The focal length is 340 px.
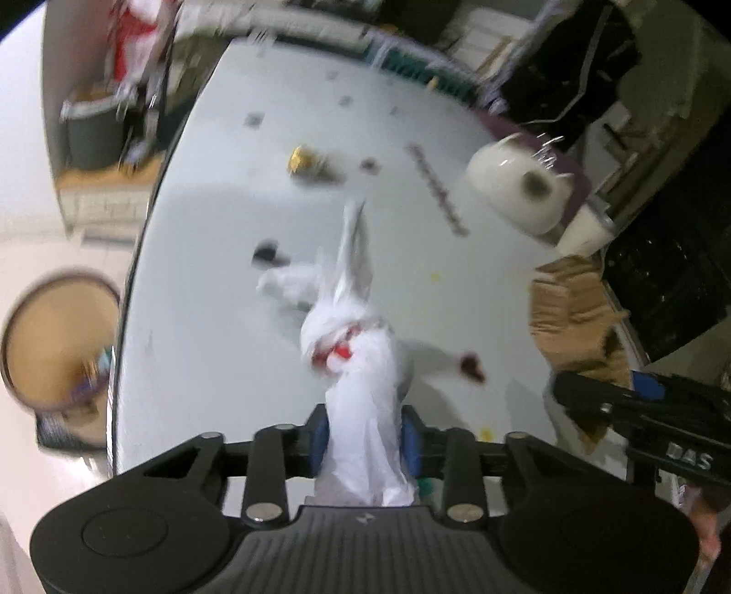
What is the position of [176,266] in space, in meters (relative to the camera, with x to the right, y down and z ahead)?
(-0.139, -0.049, 0.220)

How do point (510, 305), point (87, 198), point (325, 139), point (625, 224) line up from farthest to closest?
point (625, 224) → point (87, 198) → point (325, 139) → point (510, 305)

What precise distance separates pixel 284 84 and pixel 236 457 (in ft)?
1.988

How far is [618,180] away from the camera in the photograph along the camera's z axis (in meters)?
1.287

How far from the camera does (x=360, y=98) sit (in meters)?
0.533

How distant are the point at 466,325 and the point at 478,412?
0.279 feet

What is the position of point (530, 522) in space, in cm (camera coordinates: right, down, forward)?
(3.2, 3.6, 5.3)

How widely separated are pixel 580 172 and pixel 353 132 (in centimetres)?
113.6

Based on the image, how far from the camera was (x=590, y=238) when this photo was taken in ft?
1.456

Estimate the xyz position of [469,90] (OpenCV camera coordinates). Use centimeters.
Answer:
(33.8, -79.0, 87.0)

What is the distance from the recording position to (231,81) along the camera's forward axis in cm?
41.5

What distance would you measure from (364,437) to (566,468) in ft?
0.229

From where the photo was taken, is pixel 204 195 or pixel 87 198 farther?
pixel 87 198

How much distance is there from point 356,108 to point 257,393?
0.520m

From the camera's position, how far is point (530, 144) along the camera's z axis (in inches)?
36.14

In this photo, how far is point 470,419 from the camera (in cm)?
25.2

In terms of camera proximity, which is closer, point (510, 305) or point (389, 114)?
point (510, 305)

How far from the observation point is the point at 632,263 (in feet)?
6.240

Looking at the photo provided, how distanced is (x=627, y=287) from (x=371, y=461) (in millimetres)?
2716

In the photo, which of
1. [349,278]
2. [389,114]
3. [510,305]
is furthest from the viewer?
[389,114]

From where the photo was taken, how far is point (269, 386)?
20.5 cm

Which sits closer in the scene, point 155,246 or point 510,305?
point 155,246

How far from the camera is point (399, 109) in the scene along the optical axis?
0.571 meters
